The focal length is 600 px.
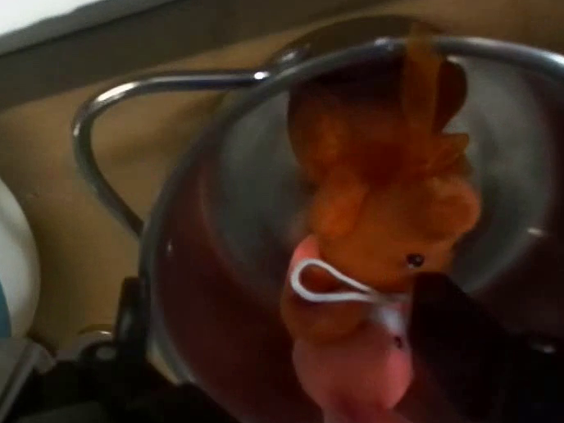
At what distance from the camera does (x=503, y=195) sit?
0.637 feet

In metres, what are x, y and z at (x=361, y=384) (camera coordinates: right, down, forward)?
(0.022, 0.049, 0.174)

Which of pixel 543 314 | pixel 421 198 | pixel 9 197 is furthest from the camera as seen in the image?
pixel 9 197

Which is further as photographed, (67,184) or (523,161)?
(67,184)

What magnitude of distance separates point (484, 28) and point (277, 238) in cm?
8.6

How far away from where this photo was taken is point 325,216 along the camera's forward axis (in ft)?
0.543

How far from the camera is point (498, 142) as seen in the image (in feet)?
0.619

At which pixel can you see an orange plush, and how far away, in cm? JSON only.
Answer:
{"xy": [388, 217], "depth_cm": 16.3}

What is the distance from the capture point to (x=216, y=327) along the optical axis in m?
0.188

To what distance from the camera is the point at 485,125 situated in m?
0.188

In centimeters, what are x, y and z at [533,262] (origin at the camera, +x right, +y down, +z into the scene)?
(7.4, 1.6, 19.2)

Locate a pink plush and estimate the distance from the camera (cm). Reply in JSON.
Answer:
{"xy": [353, 378], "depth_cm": 17.5}

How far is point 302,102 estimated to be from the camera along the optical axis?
16.4 centimetres

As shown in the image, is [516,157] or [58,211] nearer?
[516,157]

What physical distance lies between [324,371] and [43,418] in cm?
10.0

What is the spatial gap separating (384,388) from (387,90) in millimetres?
81

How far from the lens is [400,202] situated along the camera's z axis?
0.161 m

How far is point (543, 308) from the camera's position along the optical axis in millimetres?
186

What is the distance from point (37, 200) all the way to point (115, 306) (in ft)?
0.172
